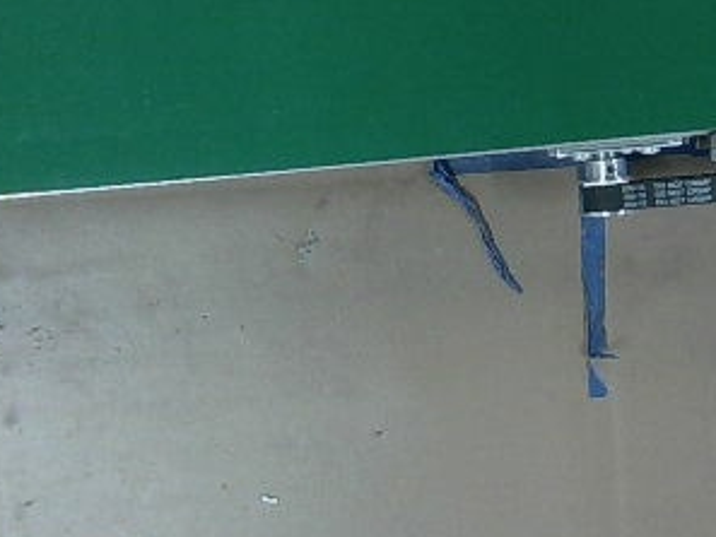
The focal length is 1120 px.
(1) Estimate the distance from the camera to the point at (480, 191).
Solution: 46 centimetres.
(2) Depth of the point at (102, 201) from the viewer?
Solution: 47 centimetres.
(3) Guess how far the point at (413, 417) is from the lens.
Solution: 47 centimetres.
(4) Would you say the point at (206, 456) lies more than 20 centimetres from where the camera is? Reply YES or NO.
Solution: YES.
